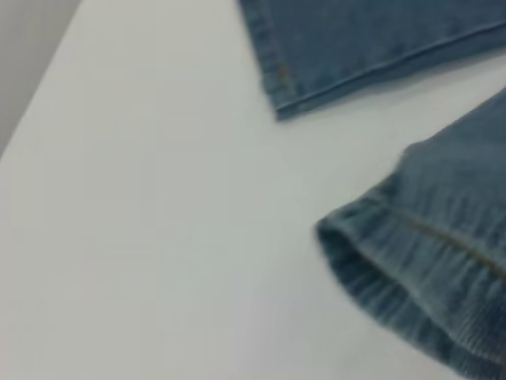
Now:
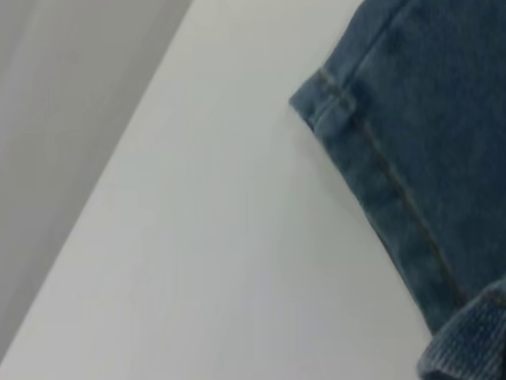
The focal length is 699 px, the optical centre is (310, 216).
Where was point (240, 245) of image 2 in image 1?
[184, 14]
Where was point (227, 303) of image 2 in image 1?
[174, 50]
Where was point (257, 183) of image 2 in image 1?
out of view
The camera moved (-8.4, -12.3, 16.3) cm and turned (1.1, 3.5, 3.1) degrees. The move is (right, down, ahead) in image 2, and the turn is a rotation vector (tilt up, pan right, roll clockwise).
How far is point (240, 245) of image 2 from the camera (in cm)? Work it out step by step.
Same point in image 1: (184, 14)
Lens distortion: small
Corrected for the turn = (184, 14) rotated by (-1.1, -3.5, -3.1) degrees = (130, 34)
Shift in y = 34 - 245 = -211 px
Pixels from centre = 34 - 216 = -182 px
Depth = (focal length · move down - pixels from centre · move ahead) / shift = (699 · (-12.3) - (-182) · 16.3) / (-211) = (-8597.7 - (-2966.6)) / (-211) = -5631.1 / (-211) = 26.7 cm
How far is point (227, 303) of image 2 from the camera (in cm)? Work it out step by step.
Same point in image 1: (174, 50)
Lens distortion: small
Corrected for the turn = (174, 50) rotated by (-1.1, -3.5, -3.1) degrees = (121, 71)
Shift in y = 71 - 303 = -232 px
Pixels from centre = 71 - 216 = -145 px
Depth = (focal length · move down - pixels from centre · move ahead) / shift = (699 · (-12.3) - (-145) · 16.3) / (-232) = (-8597.7 - (-2363.5)) / (-232) = -6234.2 / (-232) = 26.9 cm
